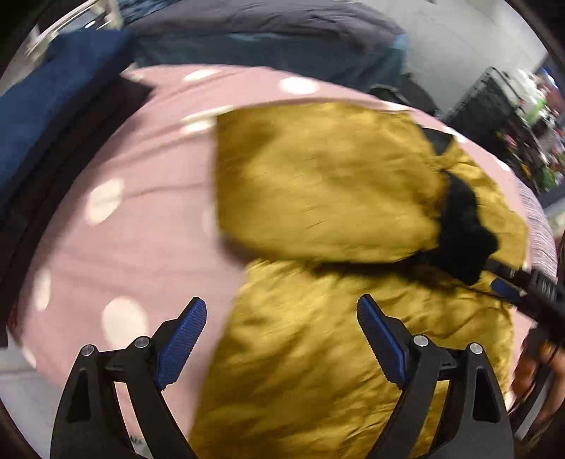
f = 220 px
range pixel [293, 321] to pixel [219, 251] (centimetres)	11
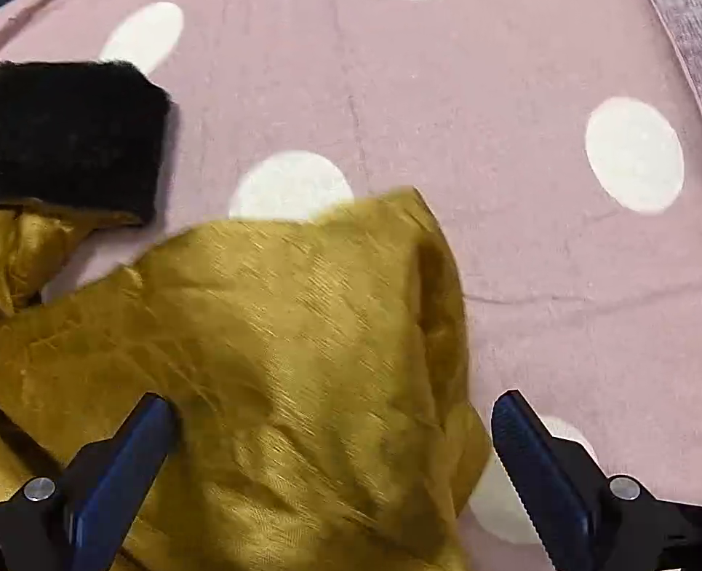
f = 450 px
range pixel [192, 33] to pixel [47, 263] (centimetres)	17
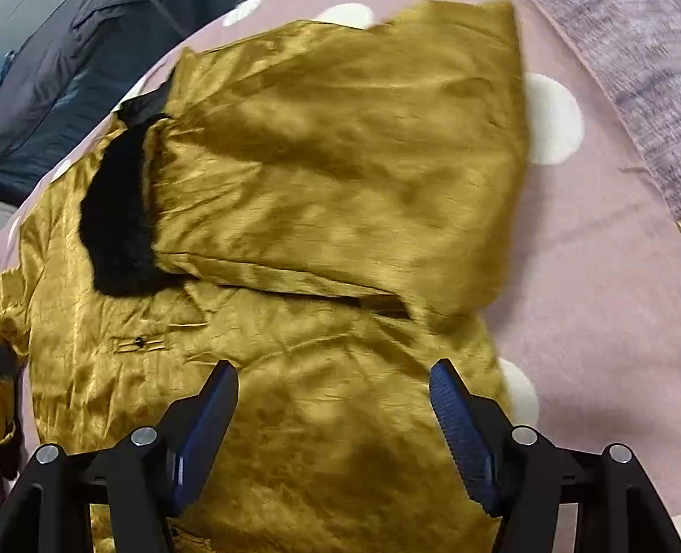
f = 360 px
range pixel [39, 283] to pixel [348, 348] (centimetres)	40
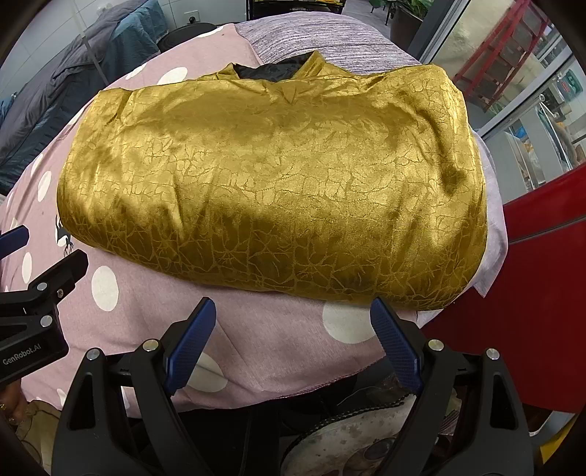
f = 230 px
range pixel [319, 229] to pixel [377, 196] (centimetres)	4
